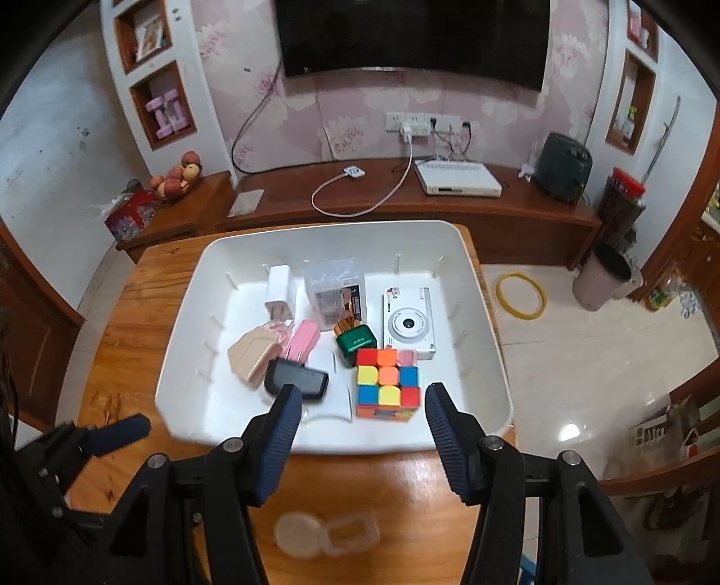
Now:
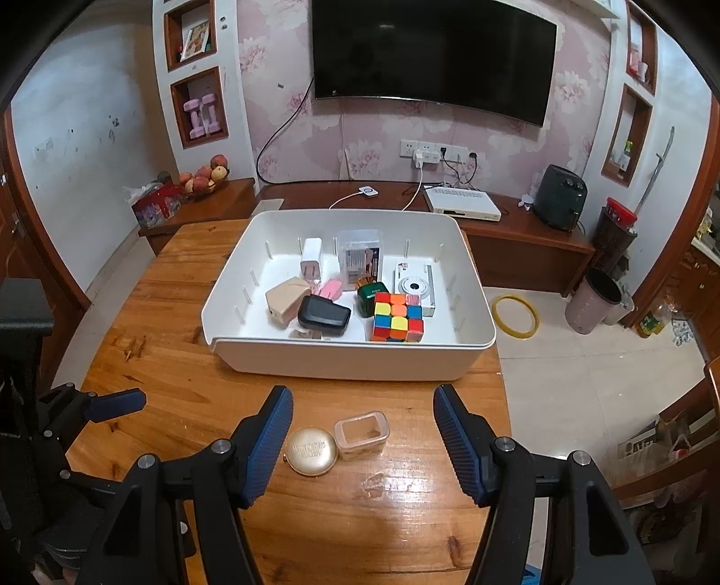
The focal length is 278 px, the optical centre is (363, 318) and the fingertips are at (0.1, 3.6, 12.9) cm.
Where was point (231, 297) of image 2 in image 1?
[189, 359]
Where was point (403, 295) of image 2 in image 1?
[393, 350]
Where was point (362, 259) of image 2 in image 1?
[338, 300]
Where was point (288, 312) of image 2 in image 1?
[255, 376]
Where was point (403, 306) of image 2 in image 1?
[394, 368]
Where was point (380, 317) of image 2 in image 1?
[365, 388]
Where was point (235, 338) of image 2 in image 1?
[190, 439]
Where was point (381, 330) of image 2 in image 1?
[366, 406]
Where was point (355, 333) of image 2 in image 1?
[337, 400]
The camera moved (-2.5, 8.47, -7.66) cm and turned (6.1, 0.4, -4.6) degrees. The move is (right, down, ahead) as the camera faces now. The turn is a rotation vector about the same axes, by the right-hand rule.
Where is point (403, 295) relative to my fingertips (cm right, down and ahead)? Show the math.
In image 1: (393, 350)
Lens distortion: small
Without the rotation = (393, 350) rotated by (-6.1, -0.4, 4.6) degrees = (388, 383)
Shift in y = 383 - 295 = 88 px
Pixels from centre = 383 - 318 = 65 px
Depth = (focal length · move down - pixels from centre · move ahead) / shift = (278 · 8.47 - 65 · (-7.66)) / 88 = (2354.66 - (-497.9)) / 88 = 2852.56 / 88 = 32.4 cm
Right of the camera = (x - centre x) · depth / focal length = (403 - 363) · 32.4 / 278 = 4.7 cm
Down from the camera = (y - centre y) · depth / focal length = (295 - 318) · 32.4 / 278 = -2.7 cm
From the fingertips = (right, down, depth) - fingertips = (4.7, -2.7, 32.4) - (0.1, 3.6, 12.9) = (4.6, -6.3, 19.5) cm
Between the fingers? no
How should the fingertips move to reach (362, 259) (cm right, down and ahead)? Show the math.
In image 1: (338, 300)
Lens distortion: small
Without the rotation = (338, 300) rotated by (-6.1, -0.4, 4.6) degrees = (336, 328)
Shift in y = 328 - 259 = 69 px
Pixels from centre = 328 - 318 = 10 px
Depth = (focal length · move down - pixels from centre · move ahead) / shift = (278 · 8.47 - 10 · (-7.66)) / 69 = (2354.66 - (-76.6)) / 69 = 2431.26 / 69 = 35.2 cm
Right of the camera = (x - centre x) · depth / focal length = (362 - 363) · 35.2 / 278 = -0.1 cm
Down from the camera = (y - centre y) · depth / focal length = (259 - 318) · 35.2 / 278 = -7.5 cm
From the fingertips = (right, down, depth) - fingertips = (-0.1, -7.5, 35.2) - (0.1, 3.6, 12.9) = (-0.2, -11.1, 22.3) cm
Between the fingers? no
